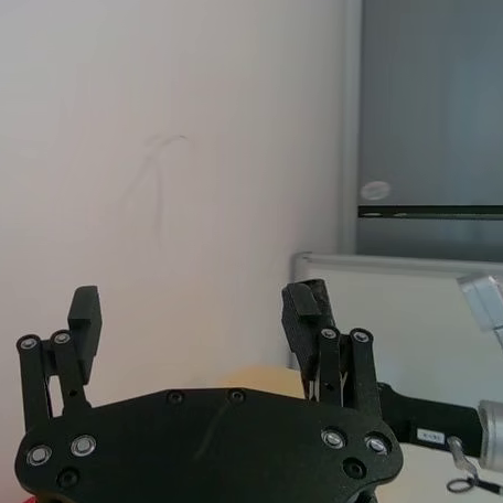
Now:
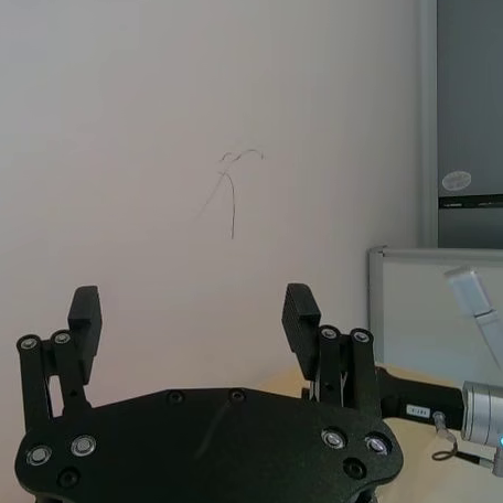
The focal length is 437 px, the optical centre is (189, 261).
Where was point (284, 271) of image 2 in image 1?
[210, 274]
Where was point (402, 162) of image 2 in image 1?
[326, 168]
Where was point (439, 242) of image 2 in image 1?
[357, 250]
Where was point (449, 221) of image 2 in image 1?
[366, 230]
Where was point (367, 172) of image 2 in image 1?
[295, 174]
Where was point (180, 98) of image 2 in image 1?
[102, 63]
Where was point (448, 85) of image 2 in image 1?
[370, 96]
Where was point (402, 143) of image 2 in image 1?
[326, 149]
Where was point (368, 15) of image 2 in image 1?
[301, 14]
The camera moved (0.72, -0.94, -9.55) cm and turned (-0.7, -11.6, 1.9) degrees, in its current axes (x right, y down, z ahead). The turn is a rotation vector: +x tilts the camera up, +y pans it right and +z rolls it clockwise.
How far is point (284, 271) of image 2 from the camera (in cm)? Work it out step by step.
Match in image 1: (210, 274)
Lens distortion: small
Without the rotation = (210, 274) rotated by (0.7, 11.6, -1.9) degrees = (301, 267)
Parallax in x = 301 - 284 = 17 px
Pixels from centre = 301 - 189 = 112 px
Depth = (focal length * move right - pixels from centre * move ahead) / parallax = (437 * 0.72 - 112 * (-9.55)) / 17 = (314.64 - (-1069.6)) / 17 = 1384.24 / 17 = 81.4 cm
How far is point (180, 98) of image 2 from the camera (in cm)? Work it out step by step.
Match in image 1: (102, 63)
Lens distortion: small
Without the rotation = (102, 63) rotated by (0.7, 11.6, -1.9) degrees = (185, 62)
Parallax in y = 62 - 98 = -36 px
Pixels from centre = 62 - 261 = -199 px
Depth = (focal length * move down - pixels from centre * move ahead) / parallax = (437 * (-0.94) - (-199) * (-9.55)) / (-36) = (-410.78 - 1900.45) / (-36) = -2311.23 / (-36) = 64.2 cm
